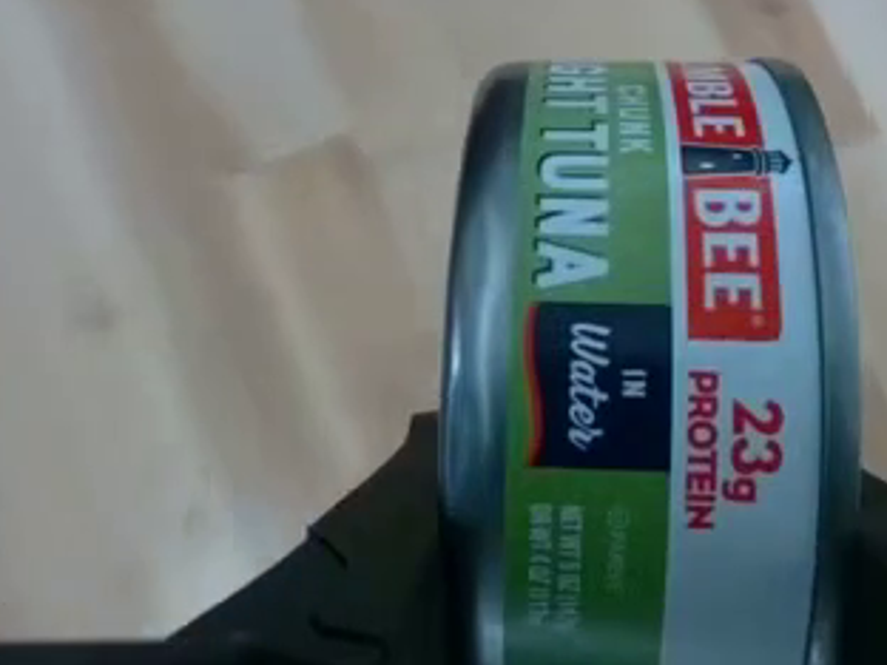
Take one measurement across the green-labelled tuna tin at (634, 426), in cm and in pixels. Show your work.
True size ~ 3.5 cm
Edges: (444, 426), (857, 426)
Size in pixels = 857 - 444 = 413 px
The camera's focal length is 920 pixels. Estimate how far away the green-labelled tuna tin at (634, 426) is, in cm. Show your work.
Depth = focal length * true size / size in pixels = 920 * 3.5 / 413 = 7.8 cm
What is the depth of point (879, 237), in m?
0.33
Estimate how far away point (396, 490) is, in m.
0.08
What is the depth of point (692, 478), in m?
0.07
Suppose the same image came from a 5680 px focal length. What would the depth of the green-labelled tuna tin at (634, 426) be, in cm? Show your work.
Depth = focal length * true size / size in pixels = 5680 * 3.5 / 413 = 48.1 cm
